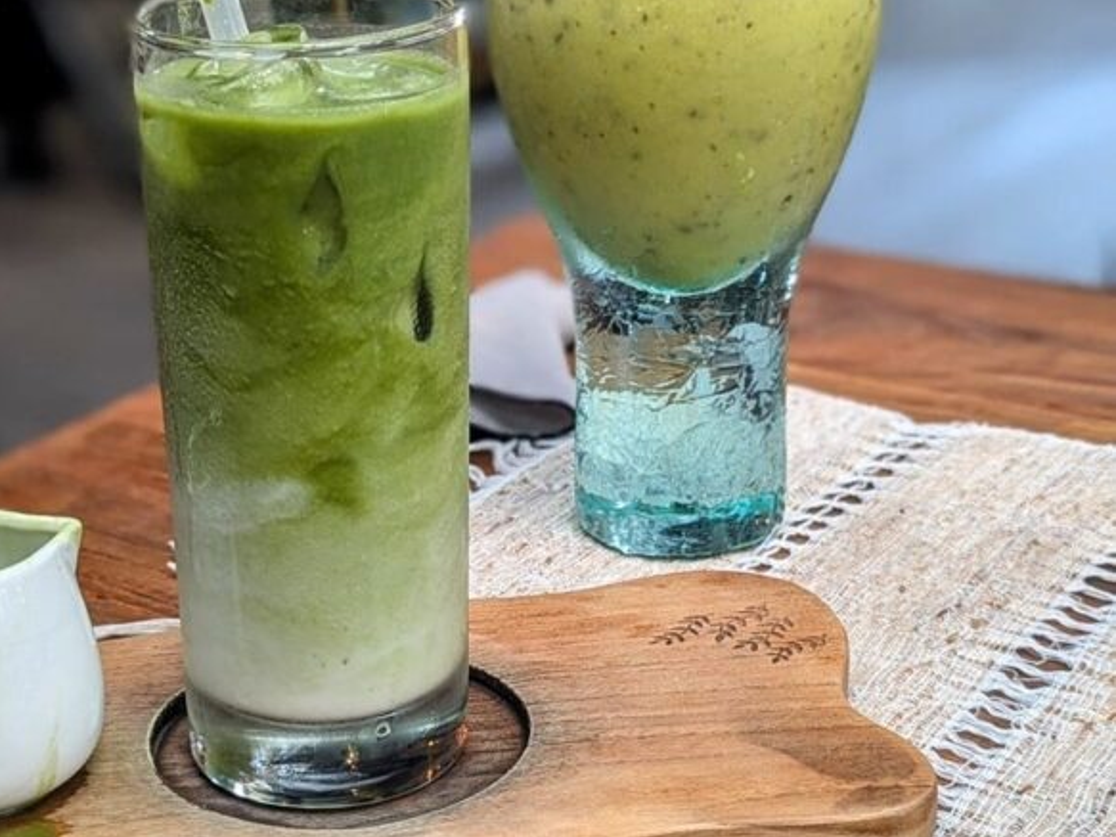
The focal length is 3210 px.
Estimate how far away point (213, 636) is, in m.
0.63
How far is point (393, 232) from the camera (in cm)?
61.7
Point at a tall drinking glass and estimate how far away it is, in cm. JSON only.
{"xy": [312, 376], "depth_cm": 61.5}
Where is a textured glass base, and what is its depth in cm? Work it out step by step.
Pixel: (680, 414)
Edges: (667, 556), (691, 294)
Span in the image = sqrt((691 - 667)^2 + (556 - 294)^2) = 263 px
True span: about 6.1 cm
Distance = focal length * true span / span in the image = 3210 * 6.1 / 263 = 74.5 cm
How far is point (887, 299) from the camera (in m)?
0.92
